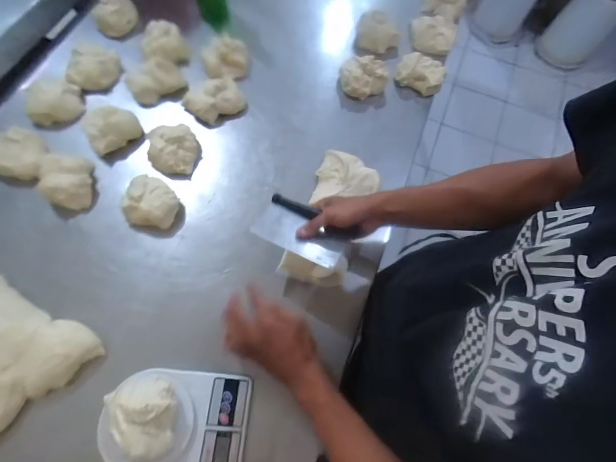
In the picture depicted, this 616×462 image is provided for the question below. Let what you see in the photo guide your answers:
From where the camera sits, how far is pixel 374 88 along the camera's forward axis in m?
0.775

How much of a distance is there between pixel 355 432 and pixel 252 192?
463mm

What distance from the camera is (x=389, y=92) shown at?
0.783 m

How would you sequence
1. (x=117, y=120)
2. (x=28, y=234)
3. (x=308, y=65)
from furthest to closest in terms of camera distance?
(x=308, y=65) > (x=117, y=120) > (x=28, y=234)

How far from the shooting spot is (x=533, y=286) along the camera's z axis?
0.274 m

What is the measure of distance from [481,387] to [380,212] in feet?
0.968

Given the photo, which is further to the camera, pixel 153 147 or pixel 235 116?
pixel 235 116

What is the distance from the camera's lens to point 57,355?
0.514m

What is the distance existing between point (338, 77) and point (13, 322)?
77.9cm

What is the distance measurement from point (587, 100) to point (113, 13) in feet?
3.143

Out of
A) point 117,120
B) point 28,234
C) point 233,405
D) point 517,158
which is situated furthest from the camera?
point 517,158

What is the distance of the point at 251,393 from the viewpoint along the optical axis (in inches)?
21.05

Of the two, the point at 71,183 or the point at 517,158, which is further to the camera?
the point at 517,158

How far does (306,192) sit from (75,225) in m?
0.446

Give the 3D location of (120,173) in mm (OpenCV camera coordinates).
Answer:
(-389, -121, 694)

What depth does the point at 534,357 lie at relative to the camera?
0.234 metres

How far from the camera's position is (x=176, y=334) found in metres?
0.576

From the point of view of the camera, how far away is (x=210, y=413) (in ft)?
1.686

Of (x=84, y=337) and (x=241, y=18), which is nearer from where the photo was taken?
(x=84, y=337)

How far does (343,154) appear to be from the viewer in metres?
0.692

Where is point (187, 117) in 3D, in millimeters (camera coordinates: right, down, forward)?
(-280, -264, 777)

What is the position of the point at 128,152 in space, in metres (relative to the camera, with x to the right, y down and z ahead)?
(-0.383, -0.167, 0.713)

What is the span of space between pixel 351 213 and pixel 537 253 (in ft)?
0.931
